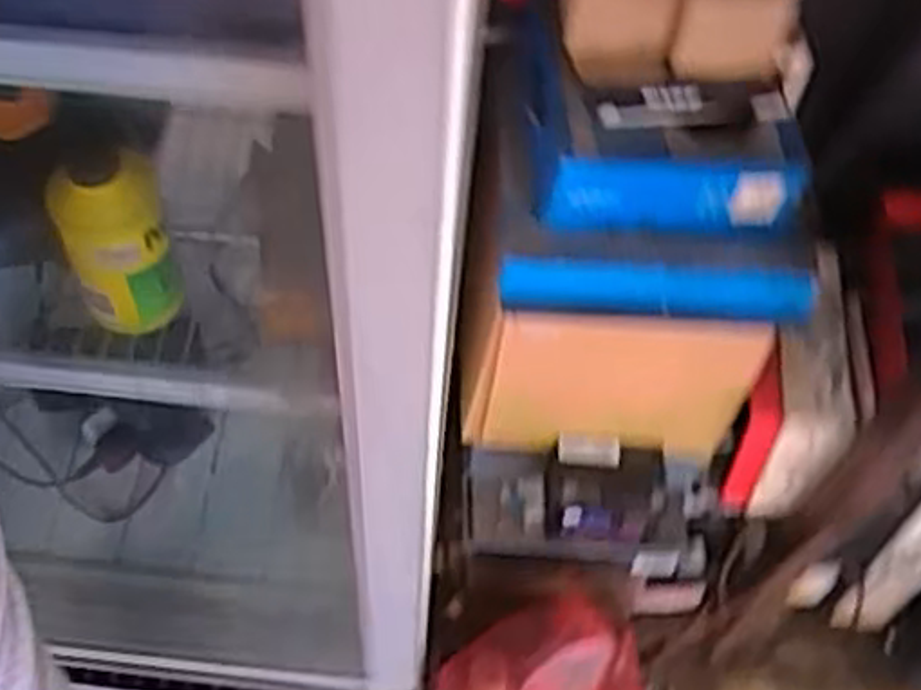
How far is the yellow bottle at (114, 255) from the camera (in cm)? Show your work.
Edges: (92, 159), (140, 338)
Actual size ≈ 12.7 cm
Size in pixels = √((140 − 92)² + (338 − 159)²) = 185 px
Focal length ≈ 1150 px
Depth = focal length × actual size ÷ size in pixels = 1150 × 12.7 ÷ 185 = 78.9 cm
